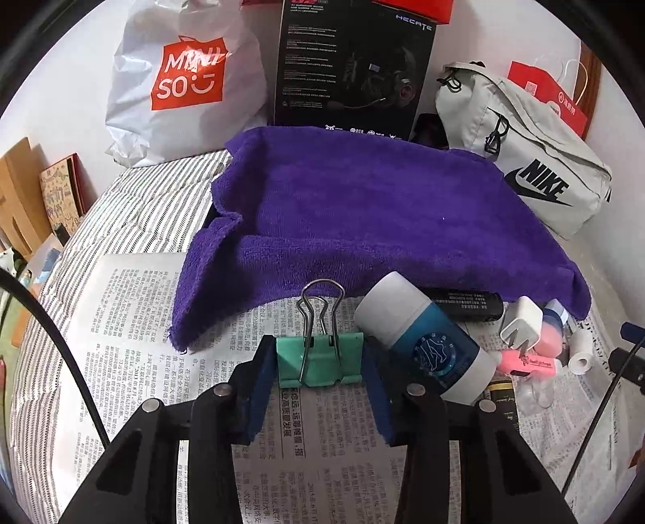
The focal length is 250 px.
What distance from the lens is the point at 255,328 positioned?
0.130 m

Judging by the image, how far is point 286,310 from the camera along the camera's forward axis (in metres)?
0.140

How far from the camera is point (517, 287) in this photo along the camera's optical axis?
14.8cm

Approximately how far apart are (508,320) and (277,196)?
208 millimetres

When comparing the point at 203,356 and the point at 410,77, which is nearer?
the point at 203,356

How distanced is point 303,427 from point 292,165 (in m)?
0.238

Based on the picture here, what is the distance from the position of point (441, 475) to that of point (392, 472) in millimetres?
64

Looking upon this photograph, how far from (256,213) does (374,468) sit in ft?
0.605

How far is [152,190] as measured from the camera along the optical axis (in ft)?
0.702

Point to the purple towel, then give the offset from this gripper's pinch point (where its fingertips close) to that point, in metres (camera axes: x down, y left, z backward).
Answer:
[363,217], offset (-0.085, -0.037, -0.064)

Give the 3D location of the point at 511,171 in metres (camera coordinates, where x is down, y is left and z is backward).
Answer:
(-0.161, -0.285, -0.256)

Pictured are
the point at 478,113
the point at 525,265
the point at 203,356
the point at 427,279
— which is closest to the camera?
the point at 203,356

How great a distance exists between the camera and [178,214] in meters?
0.190

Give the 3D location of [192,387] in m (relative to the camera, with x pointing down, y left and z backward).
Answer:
(0.054, 0.063, -0.104)

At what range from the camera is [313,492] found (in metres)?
0.078

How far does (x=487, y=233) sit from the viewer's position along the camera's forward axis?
21.0cm

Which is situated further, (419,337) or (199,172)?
(199,172)

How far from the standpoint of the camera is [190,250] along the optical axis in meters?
0.114
